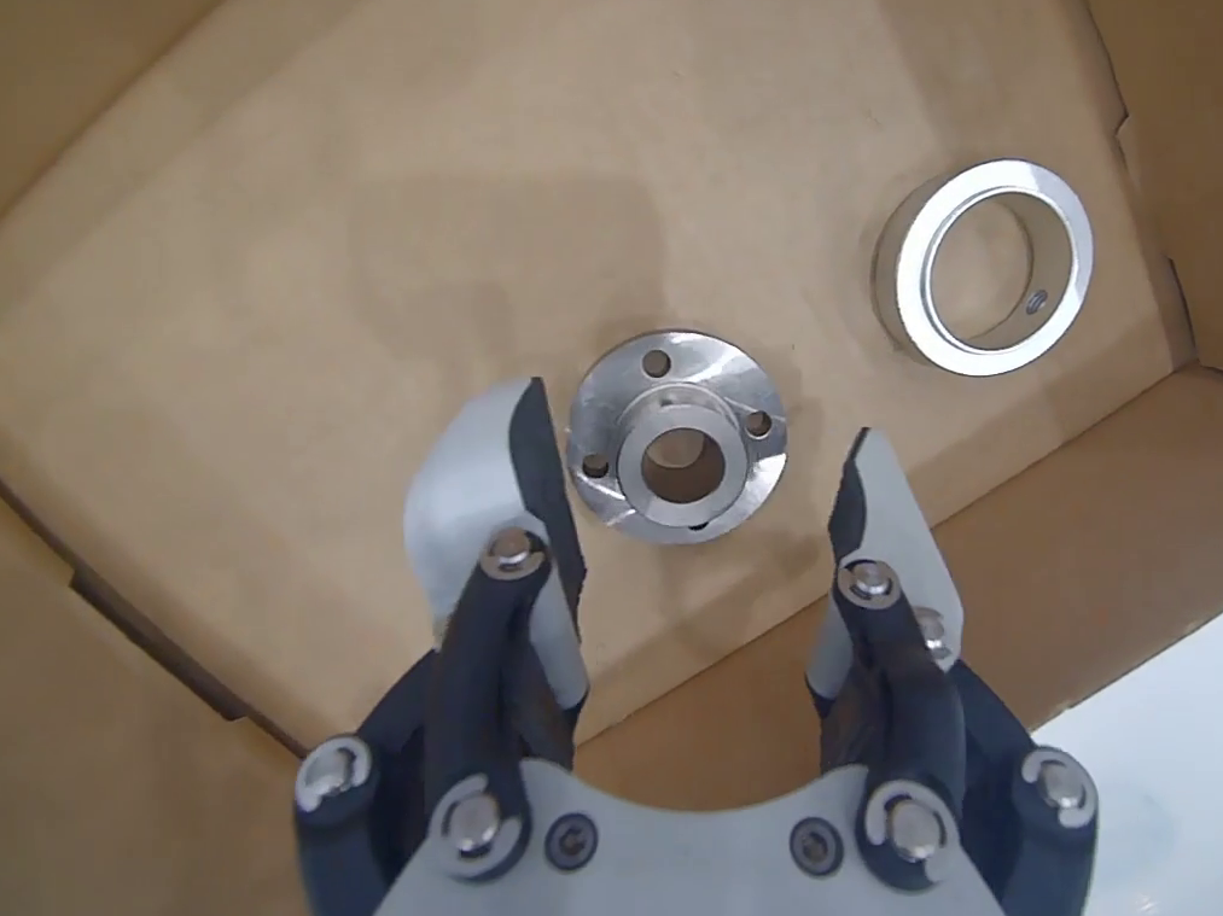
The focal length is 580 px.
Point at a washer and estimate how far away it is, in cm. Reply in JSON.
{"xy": [1031, 192], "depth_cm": 12.8}
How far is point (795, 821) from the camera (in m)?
0.061
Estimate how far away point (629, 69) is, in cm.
12.4
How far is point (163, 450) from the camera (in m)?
0.138
